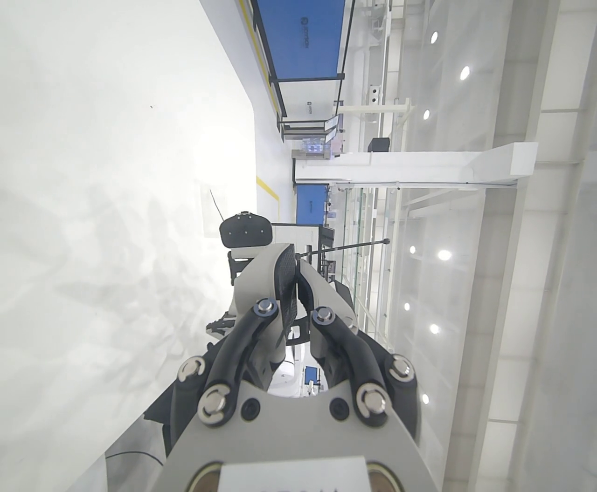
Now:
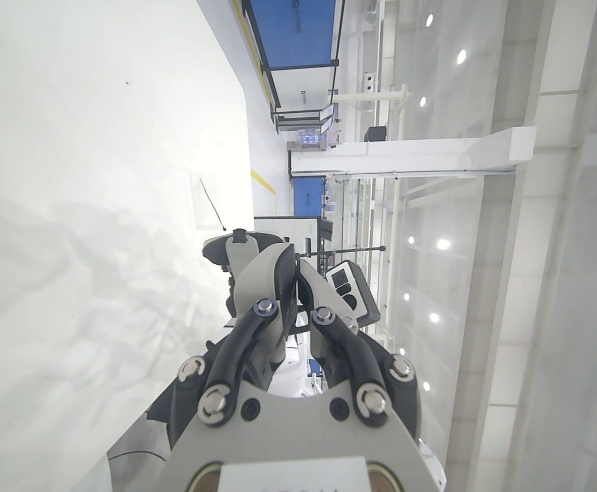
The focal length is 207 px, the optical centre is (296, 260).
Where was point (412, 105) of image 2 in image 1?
[415, 118]
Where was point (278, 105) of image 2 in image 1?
[284, 115]
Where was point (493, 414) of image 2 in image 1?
[492, 430]
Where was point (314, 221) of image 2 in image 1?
[316, 228]
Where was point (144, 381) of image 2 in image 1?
[148, 382]
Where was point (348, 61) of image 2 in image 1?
[354, 74]
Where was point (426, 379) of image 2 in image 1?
[425, 392]
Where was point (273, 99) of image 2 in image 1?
[280, 109]
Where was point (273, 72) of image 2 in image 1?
[281, 84]
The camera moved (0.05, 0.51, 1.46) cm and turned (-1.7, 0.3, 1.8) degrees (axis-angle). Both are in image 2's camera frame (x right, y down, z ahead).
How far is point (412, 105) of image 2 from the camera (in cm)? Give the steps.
In image 1: (415, 118)
Lens distortion: small
With the camera's turn undone = (415, 118) rotated by (1.7, -0.3, -1.8) degrees = (411, 105)
Disparity in x = 411 - 412 = -1 px, too small to triangulate
Depth by eye: about 382.4 cm
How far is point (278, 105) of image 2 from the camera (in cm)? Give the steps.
In image 1: (284, 115)
Lens distortion: small
With the camera's turn undone = (284, 115) rotated by (1.7, -0.3, -1.8) degrees = (278, 106)
Disparity in y = 106 - 105 = 1 px, too small to triangulate
Depth by eye: about 309.3 cm
